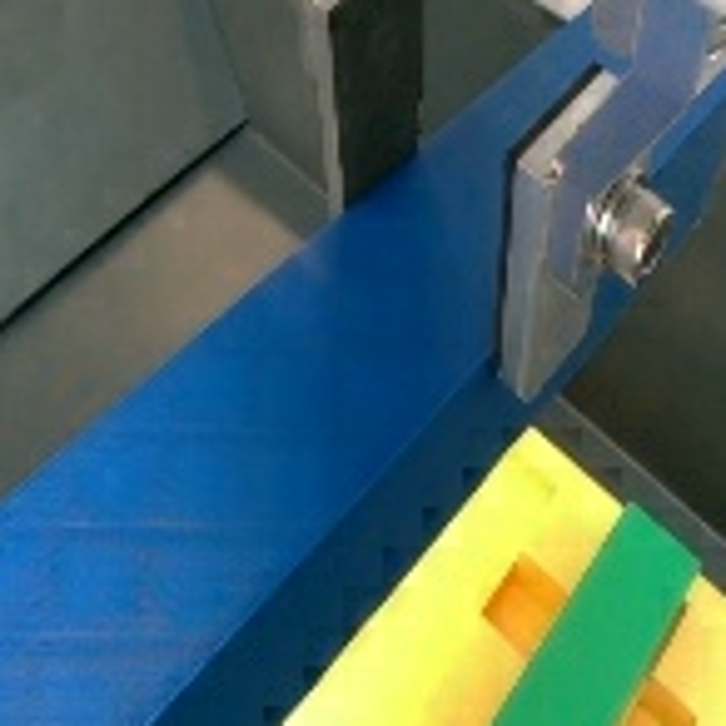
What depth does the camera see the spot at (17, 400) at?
47.6cm
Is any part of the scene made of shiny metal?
Yes, it is.
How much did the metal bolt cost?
The photo can't show what the bolt cost.
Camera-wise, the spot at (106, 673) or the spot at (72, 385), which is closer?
The spot at (106, 673)
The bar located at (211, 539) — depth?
12.5cm
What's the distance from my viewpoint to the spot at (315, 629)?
13.4cm
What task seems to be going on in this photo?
It isn't clear, but it may involve handling or fitting together the coloured pieces.
